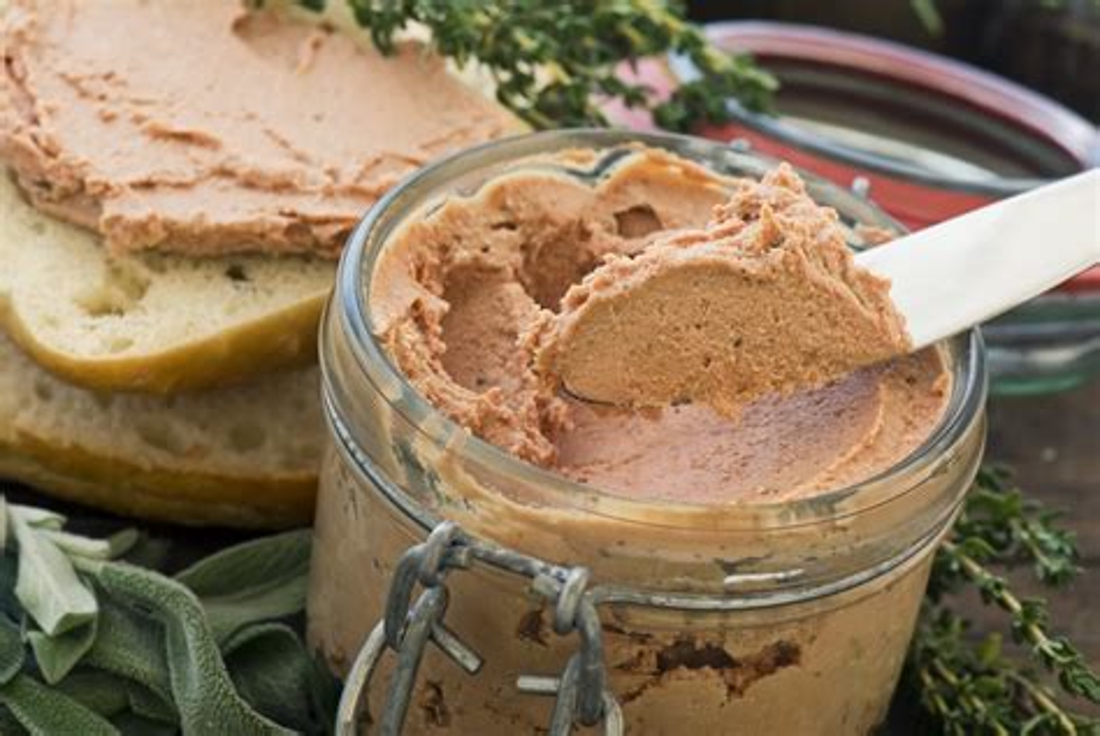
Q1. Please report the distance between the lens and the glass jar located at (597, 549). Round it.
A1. 37 centimetres.

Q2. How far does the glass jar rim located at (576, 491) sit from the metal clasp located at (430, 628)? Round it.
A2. 3 centimetres.

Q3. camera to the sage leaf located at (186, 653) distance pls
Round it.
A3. 41 centimetres.

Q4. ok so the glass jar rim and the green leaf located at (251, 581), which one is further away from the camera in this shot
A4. The green leaf.

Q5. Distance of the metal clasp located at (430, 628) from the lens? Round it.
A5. 37 centimetres.

